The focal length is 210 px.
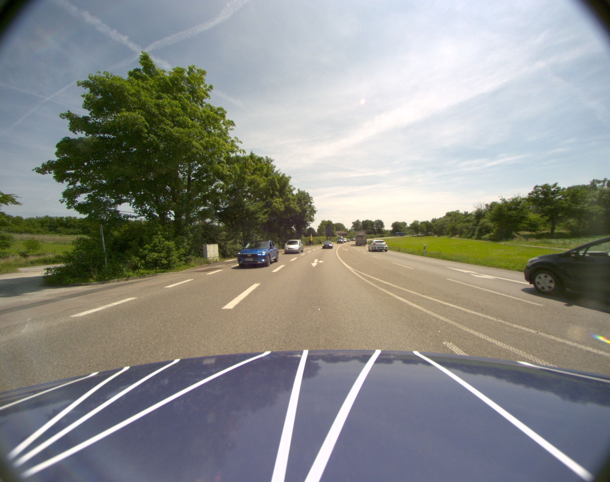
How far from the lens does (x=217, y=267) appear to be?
14131 mm

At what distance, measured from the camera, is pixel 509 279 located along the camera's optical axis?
8.23 meters

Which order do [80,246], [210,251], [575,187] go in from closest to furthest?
[80,246], [210,251], [575,187]

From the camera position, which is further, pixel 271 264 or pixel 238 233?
pixel 238 233

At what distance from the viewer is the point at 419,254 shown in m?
19.7

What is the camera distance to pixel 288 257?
20857 mm

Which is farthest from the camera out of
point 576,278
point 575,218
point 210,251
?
point 575,218

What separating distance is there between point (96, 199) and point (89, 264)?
385cm

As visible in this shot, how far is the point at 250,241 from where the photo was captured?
2251cm

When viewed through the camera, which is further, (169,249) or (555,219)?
(555,219)

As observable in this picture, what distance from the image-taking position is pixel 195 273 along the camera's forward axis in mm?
12104

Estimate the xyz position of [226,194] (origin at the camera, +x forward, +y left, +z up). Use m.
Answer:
(20.54, 7.68, 4.73)

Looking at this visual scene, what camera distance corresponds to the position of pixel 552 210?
59.7 m

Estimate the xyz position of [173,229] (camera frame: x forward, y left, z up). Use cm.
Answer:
(1354, 839, 88)

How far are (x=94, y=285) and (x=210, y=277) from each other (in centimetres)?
495

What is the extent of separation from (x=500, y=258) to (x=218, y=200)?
71.5 feet

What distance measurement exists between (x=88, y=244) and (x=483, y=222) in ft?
247

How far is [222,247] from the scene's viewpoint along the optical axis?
18358 millimetres

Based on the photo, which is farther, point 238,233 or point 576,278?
point 238,233

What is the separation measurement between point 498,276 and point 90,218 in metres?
19.3

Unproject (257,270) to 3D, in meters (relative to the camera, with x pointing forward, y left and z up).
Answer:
(12.51, 2.86, -1.57)

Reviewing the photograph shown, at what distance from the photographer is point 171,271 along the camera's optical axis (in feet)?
41.3

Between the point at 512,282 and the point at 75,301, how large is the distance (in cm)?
1494
